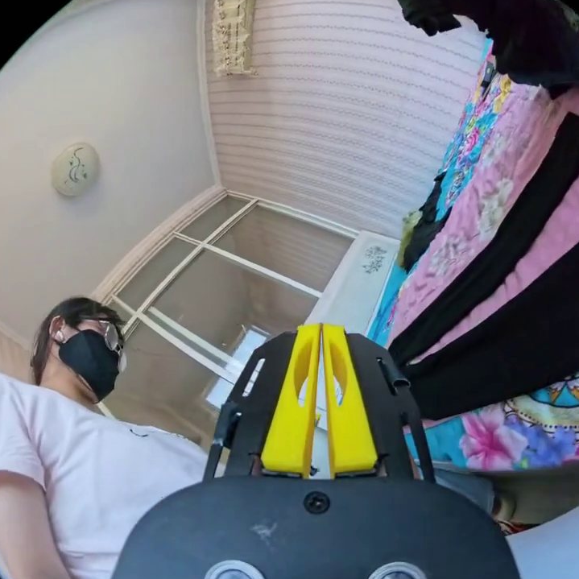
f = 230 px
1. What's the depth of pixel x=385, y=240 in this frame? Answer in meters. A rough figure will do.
roughly 2.8 m
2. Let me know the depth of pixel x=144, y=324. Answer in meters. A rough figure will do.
roughly 2.4 m
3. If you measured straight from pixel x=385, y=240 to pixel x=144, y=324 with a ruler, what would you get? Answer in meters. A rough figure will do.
roughly 3.2 m
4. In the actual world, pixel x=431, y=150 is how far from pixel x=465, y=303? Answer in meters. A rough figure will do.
roughly 2.2 m
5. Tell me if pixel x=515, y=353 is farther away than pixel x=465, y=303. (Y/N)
N
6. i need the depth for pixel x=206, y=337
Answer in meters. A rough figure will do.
roughly 2.4 m
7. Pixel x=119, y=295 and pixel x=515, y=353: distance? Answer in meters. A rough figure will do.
roughly 3.5 m
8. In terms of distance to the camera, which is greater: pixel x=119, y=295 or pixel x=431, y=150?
pixel x=119, y=295
